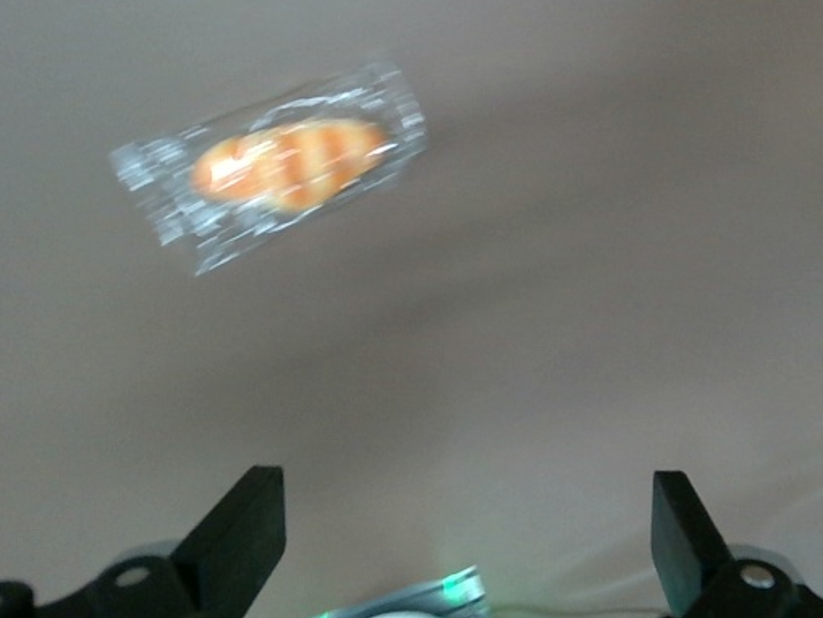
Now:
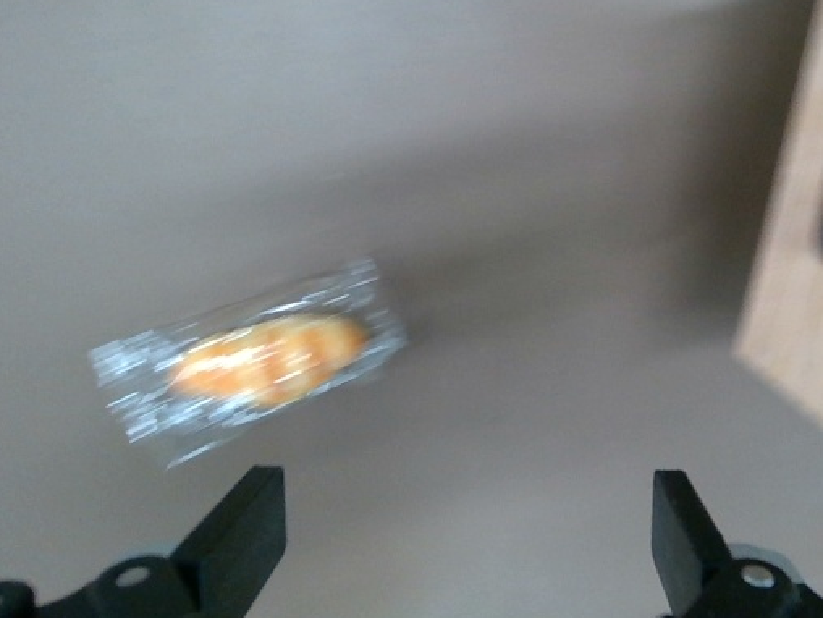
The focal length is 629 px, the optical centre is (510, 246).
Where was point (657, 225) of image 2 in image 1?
[690, 21]
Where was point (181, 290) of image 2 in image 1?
[195, 87]
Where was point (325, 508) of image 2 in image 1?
[354, 321]
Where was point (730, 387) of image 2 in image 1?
[764, 205]
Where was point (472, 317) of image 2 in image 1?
[496, 122]
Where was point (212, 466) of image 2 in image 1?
[240, 276]
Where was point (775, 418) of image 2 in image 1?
[811, 239]
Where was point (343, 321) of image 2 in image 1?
[362, 119]
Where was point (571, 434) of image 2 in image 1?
[600, 250]
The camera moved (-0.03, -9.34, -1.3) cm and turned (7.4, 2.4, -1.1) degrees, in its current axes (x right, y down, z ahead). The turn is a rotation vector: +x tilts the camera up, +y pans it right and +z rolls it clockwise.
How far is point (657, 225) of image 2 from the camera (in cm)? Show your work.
Same point in image 1: (690, 21)
Lens distortion: small
With the camera's turn undone = (690, 21) rotated by (-7.4, -2.4, 1.1) degrees = (659, 114)
Shift in y = 114 − 225 = -111 px
Pixels from centre = 114 − 246 = -132 px
Depth = (focal length × move down − pixels from centre × move ahead) ÷ shift = (629 × (-9.34) − (-132) × (-1.3)) ÷ (-111) = (-5874.86 − 171.6) ÷ (-111) = -6046.46 ÷ (-111) = 54.5 cm
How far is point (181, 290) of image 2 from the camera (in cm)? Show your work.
Same point in image 1: (195, 87)
Lens distortion: small
With the camera's turn undone = (195, 87) rotated by (-7.4, -2.4, 1.1) degrees = (172, 162)
Shift in y = 162 − 290 = -128 px
Pixels from centre = 162 − 246 = -84 px
Depth = (focal length × move down − pixels from centre × move ahead) ÷ shift = (629 × (-9.34) − (-84) × (-1.3)) ÷ (-128) = (-5874.86 − 109.2) ÷ (-128) = -5984.06 ÷ (-128) = 46.8 cm
